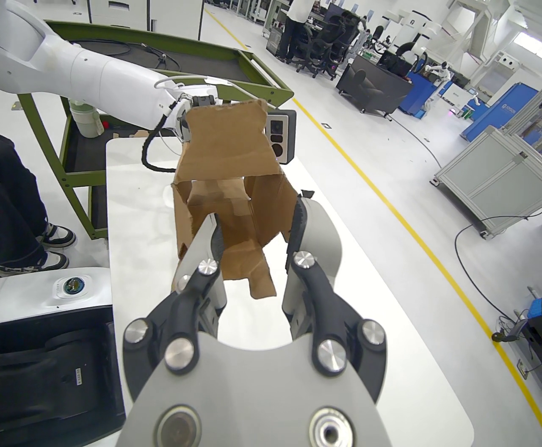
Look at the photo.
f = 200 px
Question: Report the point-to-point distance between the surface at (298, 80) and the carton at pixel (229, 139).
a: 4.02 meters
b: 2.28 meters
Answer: a

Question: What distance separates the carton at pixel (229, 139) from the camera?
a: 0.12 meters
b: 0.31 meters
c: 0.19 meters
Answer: a

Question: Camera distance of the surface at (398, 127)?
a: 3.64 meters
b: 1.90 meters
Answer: a

